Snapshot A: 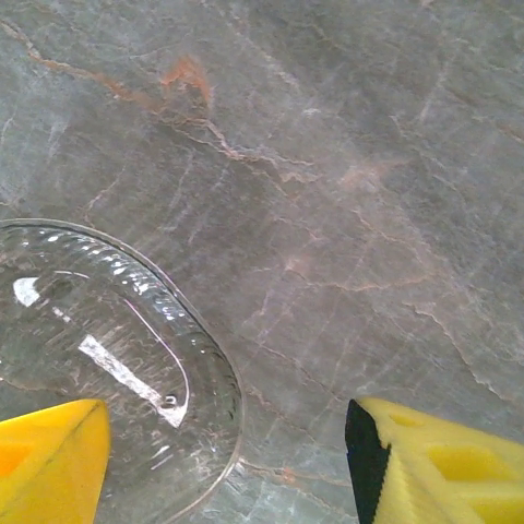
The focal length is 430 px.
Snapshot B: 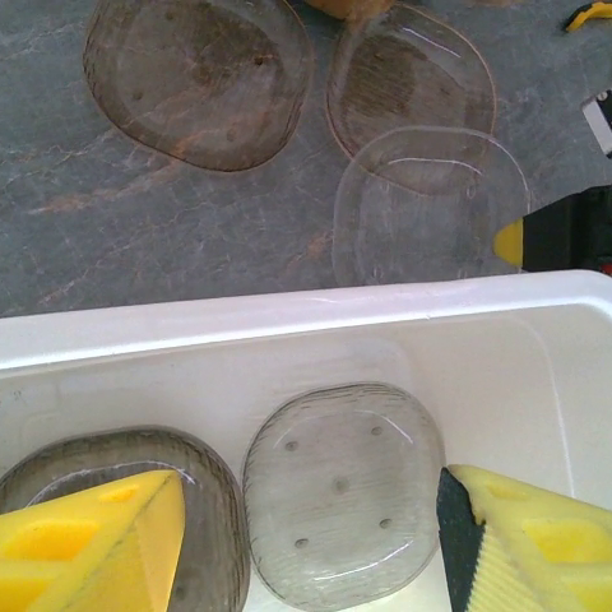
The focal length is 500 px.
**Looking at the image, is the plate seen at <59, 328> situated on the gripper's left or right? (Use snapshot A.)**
left

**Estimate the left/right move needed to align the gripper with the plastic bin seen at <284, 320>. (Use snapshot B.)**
left 0.8 centimetres

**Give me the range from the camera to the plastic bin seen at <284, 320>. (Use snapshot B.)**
16.4 centimetres

